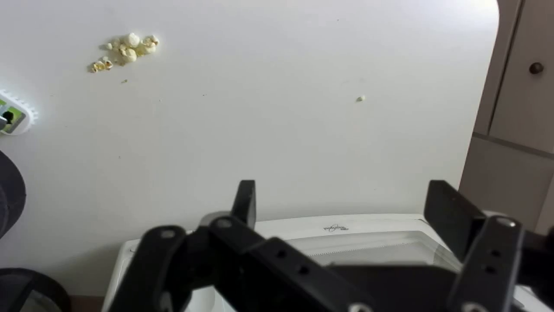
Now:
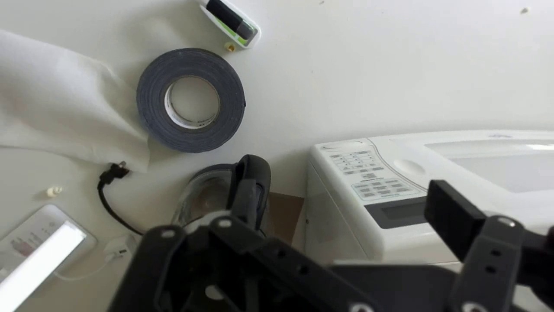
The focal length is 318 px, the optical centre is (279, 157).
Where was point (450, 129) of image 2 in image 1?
[293, 215]
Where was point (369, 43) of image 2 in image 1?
[188, 127]
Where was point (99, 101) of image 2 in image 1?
out of view
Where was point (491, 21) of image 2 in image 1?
[326, 107]
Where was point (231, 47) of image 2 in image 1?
out of view
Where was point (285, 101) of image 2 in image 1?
[82, 191]
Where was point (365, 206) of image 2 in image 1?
out of view
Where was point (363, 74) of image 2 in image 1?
[184, 160]
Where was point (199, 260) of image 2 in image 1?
on the gripper
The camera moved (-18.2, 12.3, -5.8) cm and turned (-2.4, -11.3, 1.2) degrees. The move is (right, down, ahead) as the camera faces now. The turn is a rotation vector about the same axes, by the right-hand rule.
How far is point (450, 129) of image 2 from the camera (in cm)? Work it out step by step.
Match in image 1: (293, 215)
Lens distortion: small
Corrected for the turn = (293, 215) rotated by (2.4, 11.3, -1.2) degrees = (358, 202)
Shift in x = 358 − 450 = -92 px
Pixels from centre = 358 − 279 = 79 px
Depth = (focal length × move right − pixels from centre × move ahead) ÷ shift = (318 × (-18.2) − 79 × (-5.8)) ÷ (-92) = (-5787.6 − (-458.2)) ÷ (-92) = -5329.4 ÷ (-92) = 57.9 cm
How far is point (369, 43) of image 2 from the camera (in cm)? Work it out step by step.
Match in image 1: (188, 127)
Lens distortion: small
Corrected for the turn = (188, 127) rotated by (2.4, 11.3, -1.2) degrees = (252, 116)
Shift in x = 252 − 369 = -117 px
Pixels from centre = 252 − 279 = -27 px
Depth = (focal length × move right − pixels from centre × move ahead) ÷ shift = (318 × (-18.2) − (-27) × (-5.8)) ÷ (-117) = (-5787.6 − 156.6) ÷ (-117) = -5944.2 ÷ (-117) = 50.8 cm
